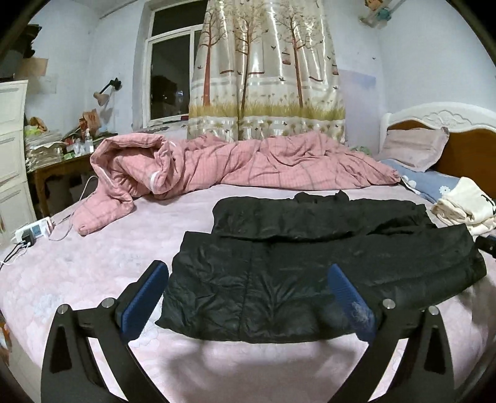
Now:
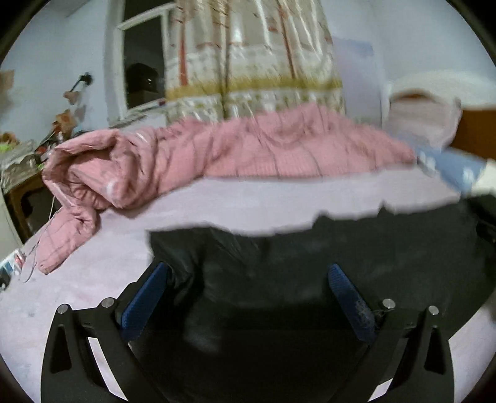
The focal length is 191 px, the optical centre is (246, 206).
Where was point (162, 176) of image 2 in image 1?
[190, 178]
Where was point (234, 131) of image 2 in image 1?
[249, 150]
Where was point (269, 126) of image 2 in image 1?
[276, 148]
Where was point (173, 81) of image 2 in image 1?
[197, 100]
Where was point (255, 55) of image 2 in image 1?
[270, 84]
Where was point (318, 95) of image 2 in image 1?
[322, 124]
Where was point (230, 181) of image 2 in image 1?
[243, 188]
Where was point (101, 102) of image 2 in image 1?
[127, 107]
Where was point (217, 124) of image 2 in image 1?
[234, 142]
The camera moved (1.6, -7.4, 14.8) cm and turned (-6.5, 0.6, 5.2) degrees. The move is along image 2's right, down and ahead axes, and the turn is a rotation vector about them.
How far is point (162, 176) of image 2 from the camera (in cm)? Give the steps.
Same point in image 1: (190, 178)
Lens distortion: too large to triangulate
Depth by eye ≈ 51.6 cm
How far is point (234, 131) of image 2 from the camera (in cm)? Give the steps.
Same point in image 1: (249, 150)
Lens distortion: small
Corrected for the turn = (249, 150) rotated by (6.5, -0.6, -5.2) degrees = (241, 126)
Disparity in x = 241 - 234 = 7 px, too small to triangulate
Depth by eye ≈ 62.2 cm
